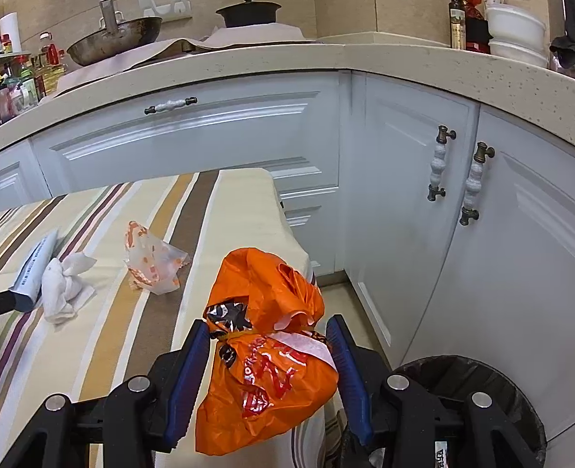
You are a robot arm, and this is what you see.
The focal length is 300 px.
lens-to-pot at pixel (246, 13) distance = 687 mm.
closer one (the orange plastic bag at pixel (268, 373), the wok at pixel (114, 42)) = The orange plastic bag.
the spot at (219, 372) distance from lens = 94 mm.
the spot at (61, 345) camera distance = 162 mm.
